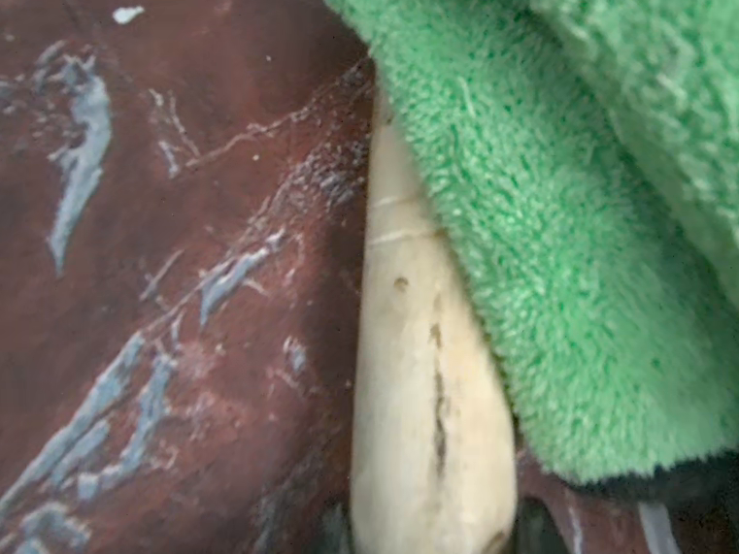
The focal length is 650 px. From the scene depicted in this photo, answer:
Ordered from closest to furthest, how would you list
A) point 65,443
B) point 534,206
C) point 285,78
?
point 534,206 → point 65,443 → point 285,78

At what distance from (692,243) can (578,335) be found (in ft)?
0.064

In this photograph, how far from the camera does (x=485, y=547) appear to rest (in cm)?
8.8

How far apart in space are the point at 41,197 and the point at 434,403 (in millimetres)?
74

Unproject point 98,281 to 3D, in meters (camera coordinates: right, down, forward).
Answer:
(-0.044, 0.000, 0.114)

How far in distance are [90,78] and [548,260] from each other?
9.0cm

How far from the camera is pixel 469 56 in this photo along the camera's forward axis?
8.3 centimetres

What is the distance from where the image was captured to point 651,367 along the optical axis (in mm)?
86

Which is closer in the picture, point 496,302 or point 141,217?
point 496,302

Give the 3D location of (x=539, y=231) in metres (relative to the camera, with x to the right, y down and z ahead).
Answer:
(0.023, -0.006, 0.086)

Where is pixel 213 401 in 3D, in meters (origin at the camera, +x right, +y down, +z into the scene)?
(-0.024, 0.018, 0.112)

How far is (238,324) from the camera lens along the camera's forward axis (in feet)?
0.380

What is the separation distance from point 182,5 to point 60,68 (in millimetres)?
26

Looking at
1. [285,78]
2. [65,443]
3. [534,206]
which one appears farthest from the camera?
[285,78]

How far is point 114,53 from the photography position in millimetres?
125

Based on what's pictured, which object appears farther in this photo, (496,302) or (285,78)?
(285,78)

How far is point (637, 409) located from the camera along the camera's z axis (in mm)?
88

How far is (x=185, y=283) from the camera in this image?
116 mm

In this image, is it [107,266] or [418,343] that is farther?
[107,266]

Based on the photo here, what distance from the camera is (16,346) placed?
0.110 m

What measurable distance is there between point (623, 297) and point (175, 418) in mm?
70

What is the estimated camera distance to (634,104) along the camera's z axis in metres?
0.069
